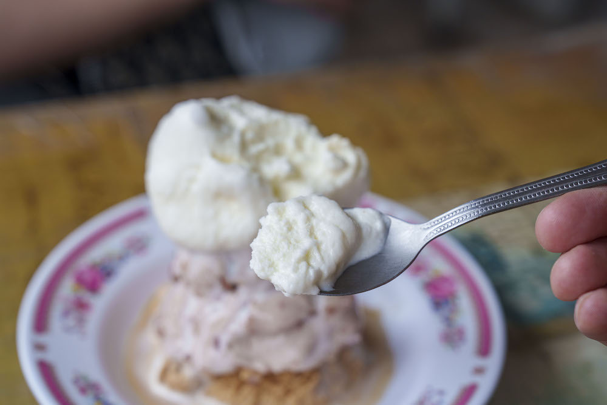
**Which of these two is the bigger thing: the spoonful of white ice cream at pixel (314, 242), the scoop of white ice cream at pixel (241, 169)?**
The scoop of white ice cream.

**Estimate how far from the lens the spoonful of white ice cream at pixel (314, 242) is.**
26.1 cm.

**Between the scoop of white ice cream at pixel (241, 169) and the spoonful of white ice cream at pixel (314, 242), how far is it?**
4.3 cm.

